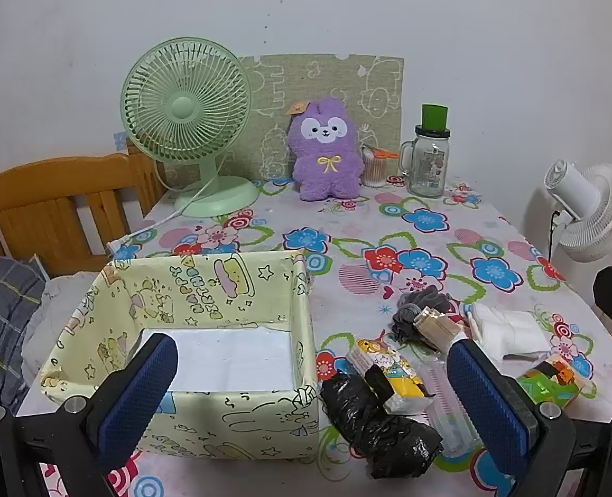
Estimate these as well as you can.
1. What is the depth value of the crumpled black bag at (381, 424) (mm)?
212 mm
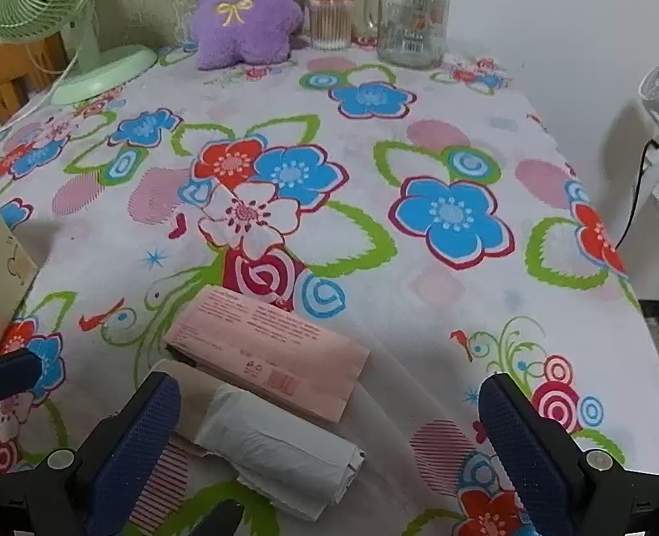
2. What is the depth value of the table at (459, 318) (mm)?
190 mm
